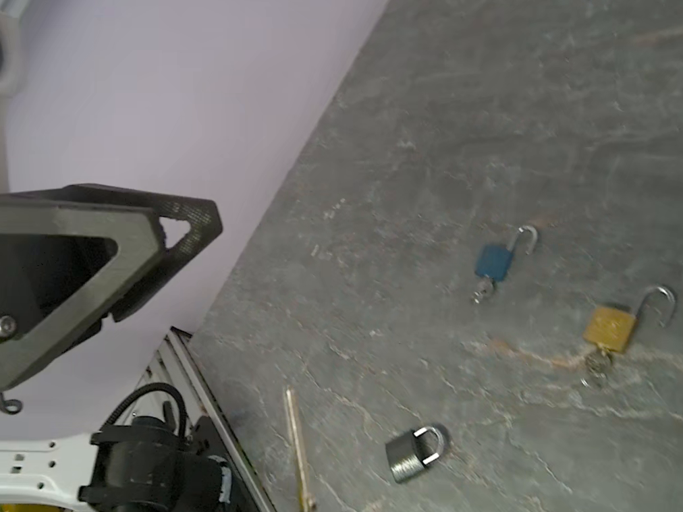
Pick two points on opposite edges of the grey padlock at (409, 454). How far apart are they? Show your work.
Physical span ≈ 5.3 cm
Endpoints: (389, 466), (446, 433)
Apparent span = sqrt((446 - 389)^2 + (466 - 433)^2) = 66 px
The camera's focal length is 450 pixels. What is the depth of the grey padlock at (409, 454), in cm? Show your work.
Distance from the camera = focal length * physical span / apparent span = 450 * 5.3 / 66 = 36.1 cm
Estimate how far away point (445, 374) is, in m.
0.383
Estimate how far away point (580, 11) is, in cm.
43.0
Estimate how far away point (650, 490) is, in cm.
26.3
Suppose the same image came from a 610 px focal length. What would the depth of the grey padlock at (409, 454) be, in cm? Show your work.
Distance from the camera = focal length * physical span / apparent span = 610 * 5.3 / 66 = 49.0 cm
